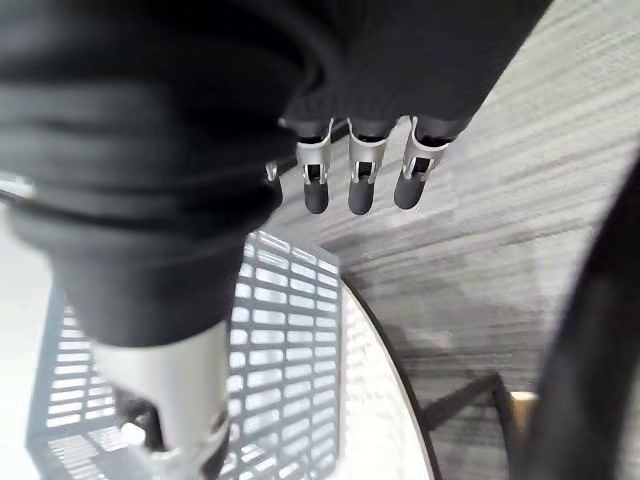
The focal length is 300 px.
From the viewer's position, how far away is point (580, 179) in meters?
0.51

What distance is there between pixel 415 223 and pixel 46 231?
2.316 feet

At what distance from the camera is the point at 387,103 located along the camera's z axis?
0.08m

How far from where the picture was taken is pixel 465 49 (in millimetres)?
61

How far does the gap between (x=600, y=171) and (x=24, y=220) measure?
70.5 cm

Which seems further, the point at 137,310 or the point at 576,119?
the point at 576,119

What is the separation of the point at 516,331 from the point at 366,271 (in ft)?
1.07

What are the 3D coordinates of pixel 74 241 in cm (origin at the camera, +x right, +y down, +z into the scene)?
(-4.0, -0.2, 5.0)

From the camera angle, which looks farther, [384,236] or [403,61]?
[384,236]

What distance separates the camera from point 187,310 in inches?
2.52

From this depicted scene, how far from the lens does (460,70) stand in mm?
67

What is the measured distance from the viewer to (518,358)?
0.53m

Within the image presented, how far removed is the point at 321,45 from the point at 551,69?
2.519 ft

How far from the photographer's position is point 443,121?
94 millimetres

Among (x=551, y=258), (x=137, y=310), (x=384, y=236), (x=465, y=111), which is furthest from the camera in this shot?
(x=384, y=236)

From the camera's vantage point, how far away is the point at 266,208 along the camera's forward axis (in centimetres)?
6.6

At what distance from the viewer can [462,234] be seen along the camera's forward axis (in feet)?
2.03

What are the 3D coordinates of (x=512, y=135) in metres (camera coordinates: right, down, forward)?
(0.397, -0.230, 0.601)

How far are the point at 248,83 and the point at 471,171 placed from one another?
2.271ft

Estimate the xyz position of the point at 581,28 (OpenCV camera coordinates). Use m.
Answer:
(0.515, -0.427, 0.563)

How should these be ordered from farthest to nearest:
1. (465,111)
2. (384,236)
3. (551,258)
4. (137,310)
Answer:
(384,236) > (551,258) > (465,111) > (137,310)

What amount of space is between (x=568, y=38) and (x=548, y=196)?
1.071 feet
